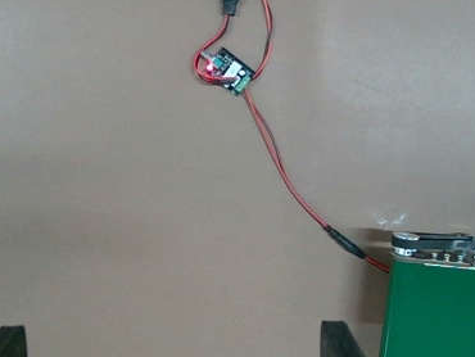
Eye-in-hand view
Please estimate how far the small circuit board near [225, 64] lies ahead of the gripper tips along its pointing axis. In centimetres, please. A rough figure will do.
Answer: Approx. 42 cm.
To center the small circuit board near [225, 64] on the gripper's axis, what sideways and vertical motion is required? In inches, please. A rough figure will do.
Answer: Go 1 in right and 5 in up.
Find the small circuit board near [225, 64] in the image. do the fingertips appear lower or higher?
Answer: The fingertips are lower in the image.
